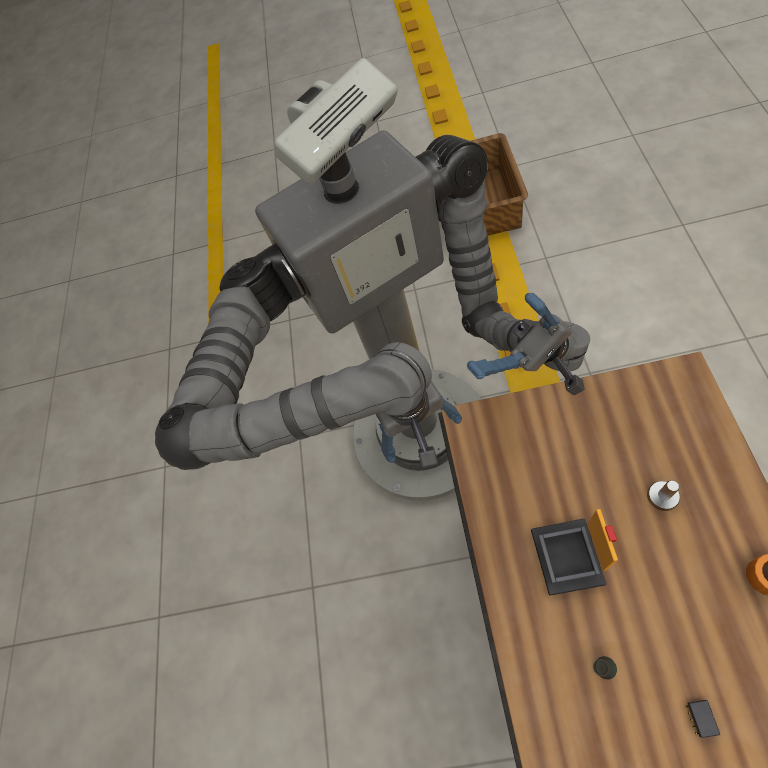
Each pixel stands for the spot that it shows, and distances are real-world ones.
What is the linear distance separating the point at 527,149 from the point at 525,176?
0.185 metres

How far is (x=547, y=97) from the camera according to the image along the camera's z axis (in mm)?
2924

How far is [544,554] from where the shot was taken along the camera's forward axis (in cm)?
108.7

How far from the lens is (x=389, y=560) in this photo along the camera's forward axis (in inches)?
78.82

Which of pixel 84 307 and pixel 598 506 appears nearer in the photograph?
pixel 598 506

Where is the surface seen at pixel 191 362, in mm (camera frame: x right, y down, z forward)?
(-314, -35, 900)

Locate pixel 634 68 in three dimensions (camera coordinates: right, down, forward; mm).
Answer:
(1317, -1658, 2900)

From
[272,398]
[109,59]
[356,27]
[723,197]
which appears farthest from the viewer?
[109,59]

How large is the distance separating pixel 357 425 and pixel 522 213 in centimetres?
121.8

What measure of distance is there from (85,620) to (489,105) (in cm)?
308.0

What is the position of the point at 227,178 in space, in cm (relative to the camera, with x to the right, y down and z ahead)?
(-88.2, -115.8, 310.9)

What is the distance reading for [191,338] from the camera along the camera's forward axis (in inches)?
103.86

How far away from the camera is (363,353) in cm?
242.0

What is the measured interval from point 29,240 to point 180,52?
1.696 m

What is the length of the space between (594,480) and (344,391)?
68.7cm

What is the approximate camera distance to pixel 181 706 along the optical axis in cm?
191.1

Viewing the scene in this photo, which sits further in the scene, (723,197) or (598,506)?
(723,197)

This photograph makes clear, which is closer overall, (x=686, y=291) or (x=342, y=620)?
(x=342, y=620)

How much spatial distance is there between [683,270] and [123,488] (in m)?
2.531

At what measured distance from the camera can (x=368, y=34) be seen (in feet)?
11.403

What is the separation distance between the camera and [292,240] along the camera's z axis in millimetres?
1015

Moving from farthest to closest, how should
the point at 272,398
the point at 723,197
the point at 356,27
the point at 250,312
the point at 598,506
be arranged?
the point at 356,27
the point at 723,197
the point at 598,506
the point at 250,312
the point at 272,398

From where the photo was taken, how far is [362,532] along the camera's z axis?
6.779ft
